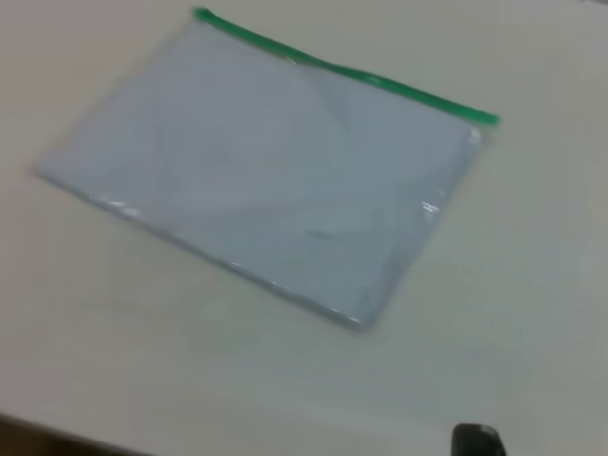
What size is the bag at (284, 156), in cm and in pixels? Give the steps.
True size: about 30.9 cm
Opposite edges: (126, 81), (434, 227)
Apparent size = sqrt((434 - 126)^2 + (227 - 81)^2) = 341 px
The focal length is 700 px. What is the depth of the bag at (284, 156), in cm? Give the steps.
Distance from the camera = focal length * true size / apparent size = 700 * 30.9 / 341 = 63.4 cm
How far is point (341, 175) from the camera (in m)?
0.586
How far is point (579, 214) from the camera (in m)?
0.575
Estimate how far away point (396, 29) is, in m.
0.683
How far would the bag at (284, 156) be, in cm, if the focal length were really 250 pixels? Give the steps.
Distance from the camera = focal length * true size / apparent size = 250 * 30.9 / 341 = 22.7 cm
